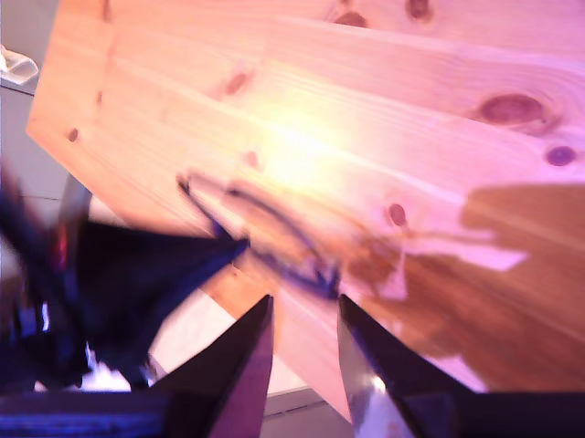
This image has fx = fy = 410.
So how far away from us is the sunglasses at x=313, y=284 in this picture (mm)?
332 mm
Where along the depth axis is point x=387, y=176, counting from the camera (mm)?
301 mm
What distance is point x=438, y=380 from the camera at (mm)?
82 mm
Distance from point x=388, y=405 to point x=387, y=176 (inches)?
9.3 in
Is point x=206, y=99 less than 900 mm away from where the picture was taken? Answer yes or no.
Yes
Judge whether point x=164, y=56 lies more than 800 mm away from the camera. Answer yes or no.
No
